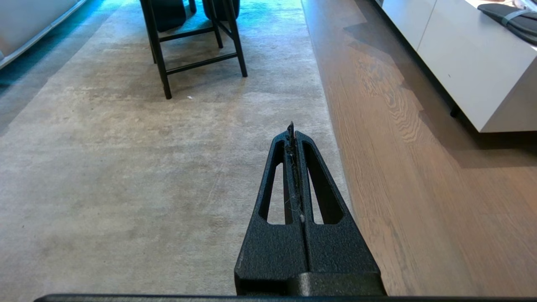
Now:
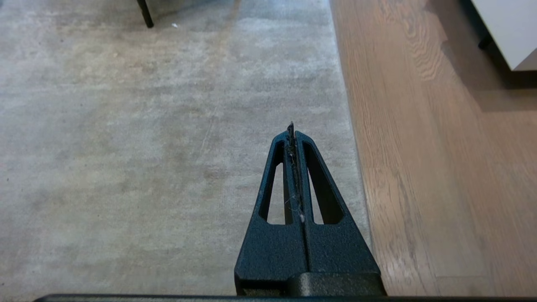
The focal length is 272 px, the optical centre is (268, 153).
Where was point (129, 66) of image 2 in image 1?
[148, 129]
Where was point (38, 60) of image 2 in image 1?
[69, 123]
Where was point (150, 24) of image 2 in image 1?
[169, 96]
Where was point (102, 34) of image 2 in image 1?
[127, 103]
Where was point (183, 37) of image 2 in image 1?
[196, 107]
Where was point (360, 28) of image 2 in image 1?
[348, 100]
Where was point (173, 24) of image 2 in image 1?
[189, 96]
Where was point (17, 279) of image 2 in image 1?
out of view
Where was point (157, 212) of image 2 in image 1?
[162, 258]
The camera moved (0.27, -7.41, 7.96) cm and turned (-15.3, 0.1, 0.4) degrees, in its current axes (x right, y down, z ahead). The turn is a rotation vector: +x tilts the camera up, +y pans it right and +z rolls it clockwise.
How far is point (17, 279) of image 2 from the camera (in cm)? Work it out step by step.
Match in image 1: out of view, so can't triangulate
Depth by eye ≈ 70.4 cm
